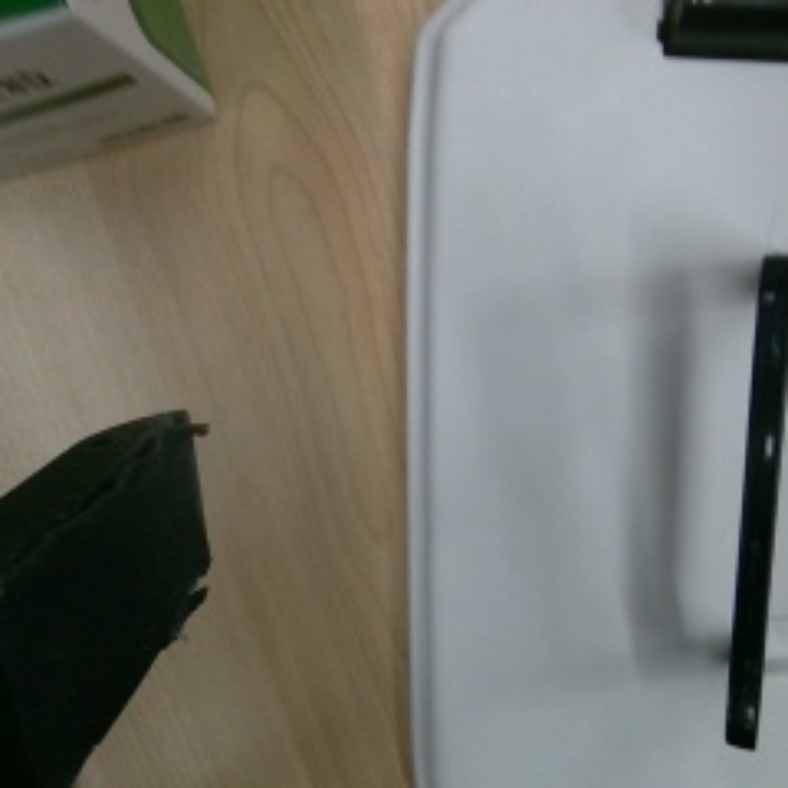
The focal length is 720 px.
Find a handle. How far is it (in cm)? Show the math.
Position in the image: (779, 267)
Edges: (740, 747), (779, 256)
Span in the image = sqrt((779 - 740)^2 + (747 - 256)^2) = 493 px
True span ≈ 10.1 cm
Distance from the camera = focal length * true span / span in the image = 720 * 10.1 / 493 = 14.8 cm
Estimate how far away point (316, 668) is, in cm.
20.7
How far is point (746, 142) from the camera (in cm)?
16.5
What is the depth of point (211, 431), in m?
0.193
